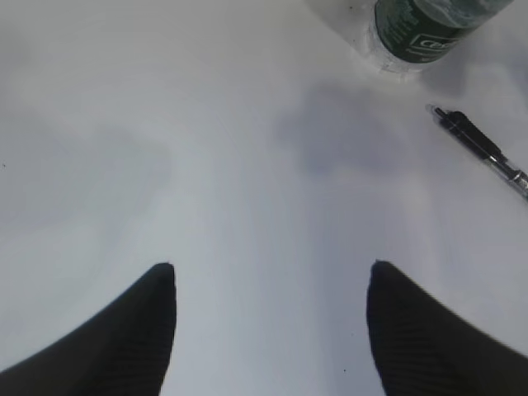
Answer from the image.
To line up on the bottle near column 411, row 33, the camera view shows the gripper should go up.
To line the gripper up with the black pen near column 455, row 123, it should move fourteen centimetres to the right and one centimetre up.
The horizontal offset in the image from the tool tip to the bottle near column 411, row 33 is nine centimetres to the right.
